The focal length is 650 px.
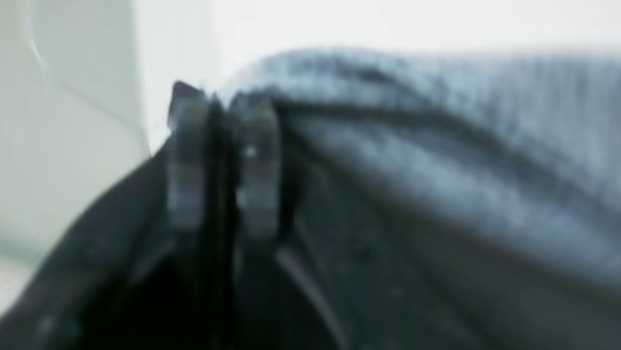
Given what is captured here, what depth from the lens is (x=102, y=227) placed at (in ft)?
0.276

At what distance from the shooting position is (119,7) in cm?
39.4

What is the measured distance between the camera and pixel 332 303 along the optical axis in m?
0.074

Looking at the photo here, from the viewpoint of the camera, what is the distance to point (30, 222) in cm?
28.2

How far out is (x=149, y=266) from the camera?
0.081 m

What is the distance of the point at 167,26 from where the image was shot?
39.9 cm

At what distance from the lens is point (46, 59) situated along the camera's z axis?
324mm

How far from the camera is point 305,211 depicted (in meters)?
0.090

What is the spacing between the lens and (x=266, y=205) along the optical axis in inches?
3.43
